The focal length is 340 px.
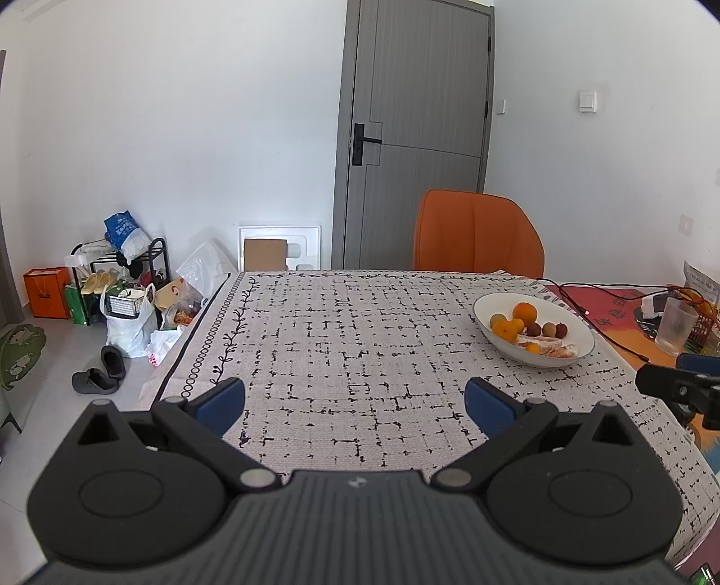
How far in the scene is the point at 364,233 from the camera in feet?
6.210

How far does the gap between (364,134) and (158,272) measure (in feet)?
4.689

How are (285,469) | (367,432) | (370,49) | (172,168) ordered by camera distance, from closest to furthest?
1. (285,469)
2. (367,432)
3. (370,49)
4. (172,168)

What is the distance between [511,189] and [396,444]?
165.7cm

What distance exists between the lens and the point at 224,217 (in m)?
1.760

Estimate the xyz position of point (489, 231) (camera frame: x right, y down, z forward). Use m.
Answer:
(0.427, -0.219, 1.005)

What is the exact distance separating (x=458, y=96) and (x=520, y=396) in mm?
1836

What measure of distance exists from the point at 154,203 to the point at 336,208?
1090 mm

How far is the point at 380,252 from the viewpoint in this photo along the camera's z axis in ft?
6.409

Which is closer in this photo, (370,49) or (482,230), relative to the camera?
(482,230)

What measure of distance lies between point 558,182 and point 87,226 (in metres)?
2.646

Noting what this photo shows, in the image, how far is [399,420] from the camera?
1.074 ft

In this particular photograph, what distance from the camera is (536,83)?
1.198 m

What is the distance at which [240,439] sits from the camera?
0.927ft

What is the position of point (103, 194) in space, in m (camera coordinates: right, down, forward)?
(-1.558, -0.648, 1.551)

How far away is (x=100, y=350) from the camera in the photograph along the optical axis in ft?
4.841

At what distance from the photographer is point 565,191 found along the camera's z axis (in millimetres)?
1159

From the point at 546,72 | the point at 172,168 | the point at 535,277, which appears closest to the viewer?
the point at 535,277

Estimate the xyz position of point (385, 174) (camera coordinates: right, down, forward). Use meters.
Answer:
(0.162, -0.696, 1.766)

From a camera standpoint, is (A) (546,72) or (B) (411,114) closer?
(A) (546,72)

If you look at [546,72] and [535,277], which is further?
[546,72]

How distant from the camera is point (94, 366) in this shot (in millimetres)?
1349

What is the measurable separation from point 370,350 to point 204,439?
373 millimetres
